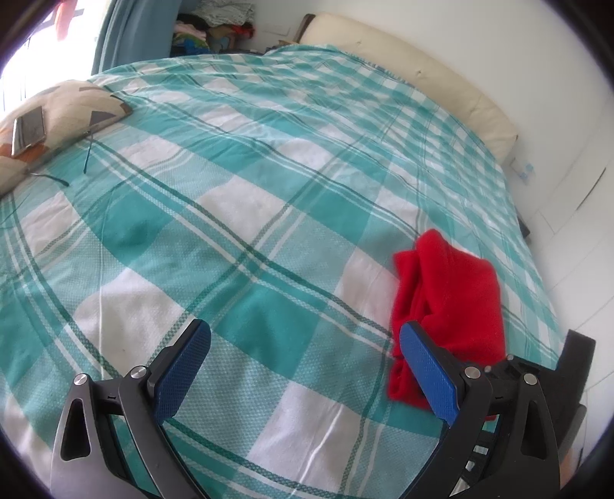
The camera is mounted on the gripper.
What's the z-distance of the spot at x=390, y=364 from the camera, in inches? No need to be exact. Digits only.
8
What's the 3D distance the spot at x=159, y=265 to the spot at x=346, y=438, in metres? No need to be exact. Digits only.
0.21
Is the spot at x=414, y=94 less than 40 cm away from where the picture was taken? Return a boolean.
False
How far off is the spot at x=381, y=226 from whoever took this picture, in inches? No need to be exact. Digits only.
12
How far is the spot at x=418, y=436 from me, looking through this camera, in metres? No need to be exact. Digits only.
0.16
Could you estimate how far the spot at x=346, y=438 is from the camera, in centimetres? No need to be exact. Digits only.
14
